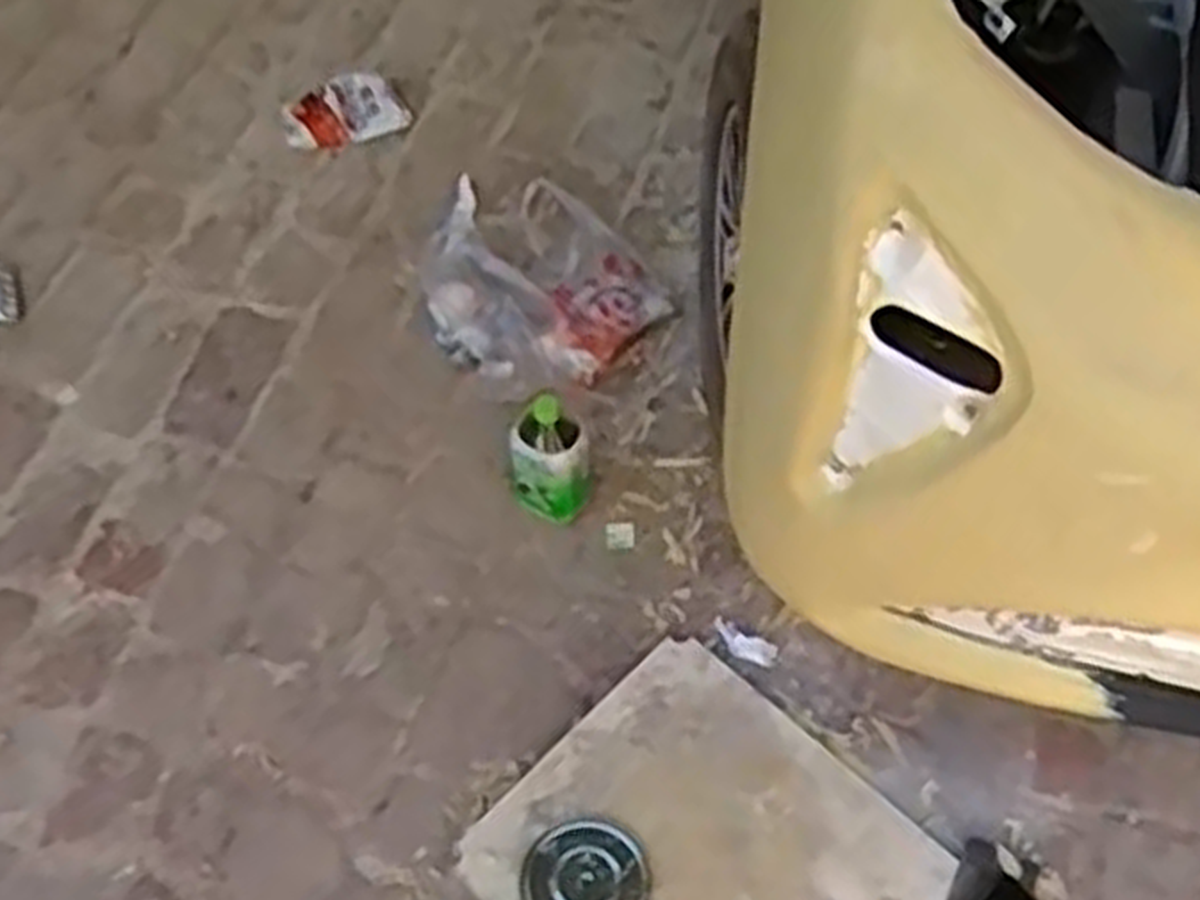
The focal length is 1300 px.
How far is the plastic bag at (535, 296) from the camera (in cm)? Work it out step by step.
Endpoints: (421, 292), (673, 292)
Physical size ≈ 34.9 cm
Size in the image = 673 - 421 = 252 px
Distance = focal length * physical size / size in the image = 1300 * 34.9 / 252 = 180.0 cm
